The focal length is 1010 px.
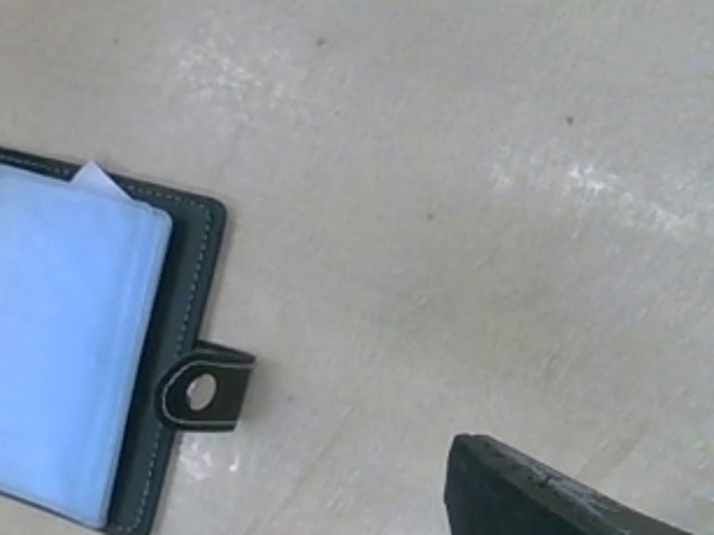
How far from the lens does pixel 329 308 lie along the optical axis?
28.3cm

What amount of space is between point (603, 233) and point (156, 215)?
0.383 feet

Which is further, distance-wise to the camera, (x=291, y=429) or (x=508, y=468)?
(x=291, y=429)

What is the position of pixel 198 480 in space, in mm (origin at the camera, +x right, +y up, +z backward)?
(-47, -62, -291)

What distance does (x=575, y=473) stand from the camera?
274 millimetres

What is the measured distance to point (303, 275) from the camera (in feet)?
0.93

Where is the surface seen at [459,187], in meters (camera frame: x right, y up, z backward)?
(0.025, 0.021, -0.277)

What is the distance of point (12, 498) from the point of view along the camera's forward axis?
0.30 m

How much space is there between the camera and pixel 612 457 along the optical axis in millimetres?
272

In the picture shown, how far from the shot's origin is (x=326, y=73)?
11.11 inches

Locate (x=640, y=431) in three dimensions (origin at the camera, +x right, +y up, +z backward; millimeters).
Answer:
(69, -42, -271)

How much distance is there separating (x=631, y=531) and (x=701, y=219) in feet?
0.57

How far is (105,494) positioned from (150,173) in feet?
0.31

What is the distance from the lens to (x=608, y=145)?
0.27 m

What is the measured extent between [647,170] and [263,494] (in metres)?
0.13

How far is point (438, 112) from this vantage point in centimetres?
27.8

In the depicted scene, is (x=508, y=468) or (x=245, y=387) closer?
(x=508, y=468)

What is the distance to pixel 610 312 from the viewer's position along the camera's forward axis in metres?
0.27

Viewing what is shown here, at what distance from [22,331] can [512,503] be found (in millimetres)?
200

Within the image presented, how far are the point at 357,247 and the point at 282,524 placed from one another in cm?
8.1
